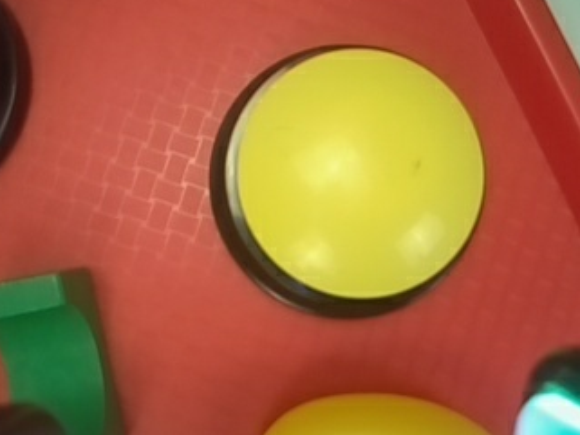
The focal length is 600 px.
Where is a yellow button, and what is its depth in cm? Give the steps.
Location: (356, 154)
Endpoints: (228, 174), (483, 174)
Apparent span = 483 − 228 = 255 px
Actual span ≈ 7.3 cm
Distance from the camera = focal length × actual span ÷ apparent span = 600 × 7.3 ÷ 255 = 17.2 cm
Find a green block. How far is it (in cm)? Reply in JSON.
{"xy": [42, 322], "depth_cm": 17.3}
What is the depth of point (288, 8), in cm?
20.2
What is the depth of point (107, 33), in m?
0.197
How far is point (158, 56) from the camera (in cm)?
19.8
